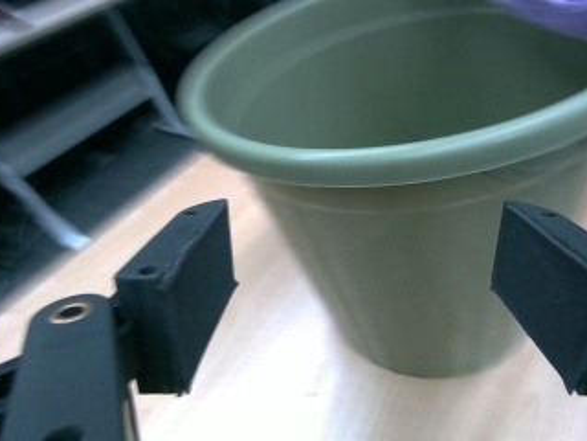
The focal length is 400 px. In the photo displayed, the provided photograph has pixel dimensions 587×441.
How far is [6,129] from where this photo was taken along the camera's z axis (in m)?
1.770

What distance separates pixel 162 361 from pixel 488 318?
0.190 meters

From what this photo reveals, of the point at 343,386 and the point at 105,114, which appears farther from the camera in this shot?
the point at 105,114

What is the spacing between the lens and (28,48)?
1776 millimetres

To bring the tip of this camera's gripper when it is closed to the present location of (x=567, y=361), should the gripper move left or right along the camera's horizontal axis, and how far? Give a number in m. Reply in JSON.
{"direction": "right", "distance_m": 0.034}

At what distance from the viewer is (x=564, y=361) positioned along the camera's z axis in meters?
0.075

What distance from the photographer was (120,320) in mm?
70

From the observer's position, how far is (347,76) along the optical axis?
0.289m

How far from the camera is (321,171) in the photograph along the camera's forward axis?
141 mm

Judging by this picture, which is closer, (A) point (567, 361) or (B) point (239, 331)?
(A) point (567, 361)

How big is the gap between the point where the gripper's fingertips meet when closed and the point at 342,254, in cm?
7.2

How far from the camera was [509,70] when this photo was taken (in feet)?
0.802

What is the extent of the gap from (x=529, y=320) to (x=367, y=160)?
0.231 feet

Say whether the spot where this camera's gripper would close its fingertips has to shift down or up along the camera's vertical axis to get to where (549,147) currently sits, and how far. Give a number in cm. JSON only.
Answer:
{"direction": "up", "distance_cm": 3.1}

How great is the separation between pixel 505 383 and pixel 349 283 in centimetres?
13.3

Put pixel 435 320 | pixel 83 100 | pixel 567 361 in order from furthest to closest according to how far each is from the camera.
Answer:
pixel 83 100, pixel 435 320, pixel 567 361

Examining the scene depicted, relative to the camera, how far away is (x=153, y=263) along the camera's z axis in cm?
7.2

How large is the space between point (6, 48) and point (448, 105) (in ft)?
4.906

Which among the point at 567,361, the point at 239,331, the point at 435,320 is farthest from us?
the point at 239,331

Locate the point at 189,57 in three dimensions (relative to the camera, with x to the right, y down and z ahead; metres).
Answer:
(-0.469, -0.743, 1.869)

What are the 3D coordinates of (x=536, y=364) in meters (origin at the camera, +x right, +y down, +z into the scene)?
(0.157, 0.094, 0.243)

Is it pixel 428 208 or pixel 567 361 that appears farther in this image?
pixel 428 208

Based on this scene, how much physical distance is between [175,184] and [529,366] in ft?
1.476

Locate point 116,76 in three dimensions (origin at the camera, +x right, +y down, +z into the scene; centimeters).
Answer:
(-85.7, -70.3, 202.5)

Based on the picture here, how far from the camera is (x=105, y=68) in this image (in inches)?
80.62

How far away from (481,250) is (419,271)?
1.12 inches

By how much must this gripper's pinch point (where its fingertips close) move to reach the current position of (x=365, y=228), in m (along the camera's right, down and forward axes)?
(0.009, -0.004, 0.050)
